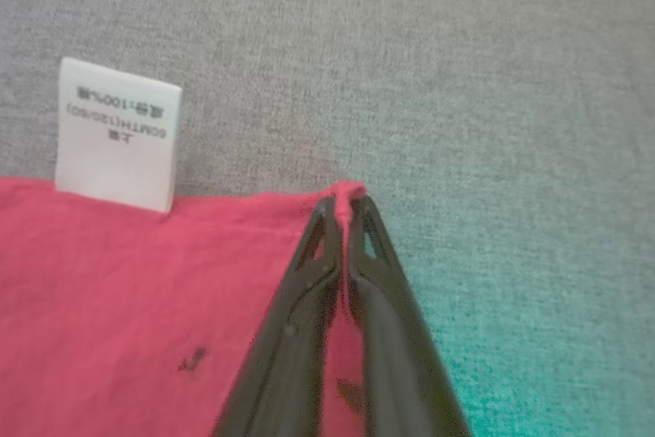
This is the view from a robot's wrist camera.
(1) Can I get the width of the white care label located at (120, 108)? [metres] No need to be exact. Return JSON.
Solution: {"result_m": 0.03}
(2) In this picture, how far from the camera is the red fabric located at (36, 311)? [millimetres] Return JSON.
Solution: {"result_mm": 89}
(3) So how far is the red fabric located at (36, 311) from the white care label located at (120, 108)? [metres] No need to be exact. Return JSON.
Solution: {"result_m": 0.05}
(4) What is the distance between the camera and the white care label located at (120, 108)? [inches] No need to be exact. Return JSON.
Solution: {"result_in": 3}
